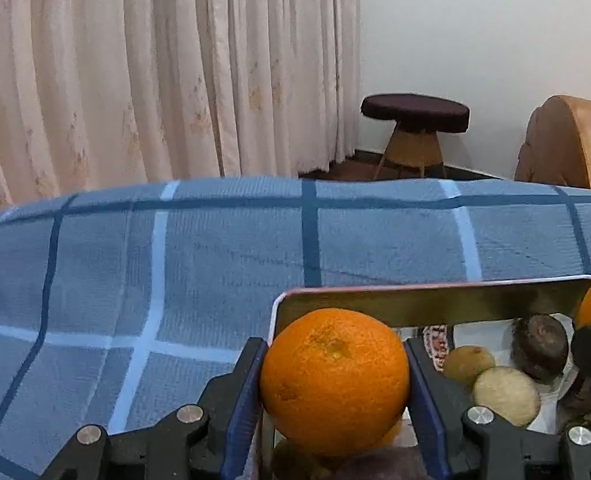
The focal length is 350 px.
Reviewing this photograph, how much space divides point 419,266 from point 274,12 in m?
1.648

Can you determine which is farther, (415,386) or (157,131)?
(157,131)

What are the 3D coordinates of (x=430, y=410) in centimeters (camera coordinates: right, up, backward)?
(3.3, -4.2, -7.5)

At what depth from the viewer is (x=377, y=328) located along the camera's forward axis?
0.100m

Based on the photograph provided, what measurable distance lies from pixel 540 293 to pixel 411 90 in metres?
2.329

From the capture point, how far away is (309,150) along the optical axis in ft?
6.744

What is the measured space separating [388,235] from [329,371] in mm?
147

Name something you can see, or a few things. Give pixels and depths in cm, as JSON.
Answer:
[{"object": "large orange", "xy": [336, 380], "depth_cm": 8.5}]

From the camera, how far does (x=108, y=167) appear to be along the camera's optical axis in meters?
1.024

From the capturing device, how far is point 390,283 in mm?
209

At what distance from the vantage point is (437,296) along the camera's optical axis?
6.75 inches

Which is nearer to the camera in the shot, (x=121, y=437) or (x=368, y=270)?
(x=121, y=437)

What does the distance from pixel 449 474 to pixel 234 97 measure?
58.85 inches

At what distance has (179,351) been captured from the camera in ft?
0.638

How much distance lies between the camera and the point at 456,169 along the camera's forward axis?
2243mm

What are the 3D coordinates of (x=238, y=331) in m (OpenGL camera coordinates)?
(-0.035, -0.055, -0.205)

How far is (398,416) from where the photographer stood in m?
0.091

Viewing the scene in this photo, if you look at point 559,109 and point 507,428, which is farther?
point 559,109
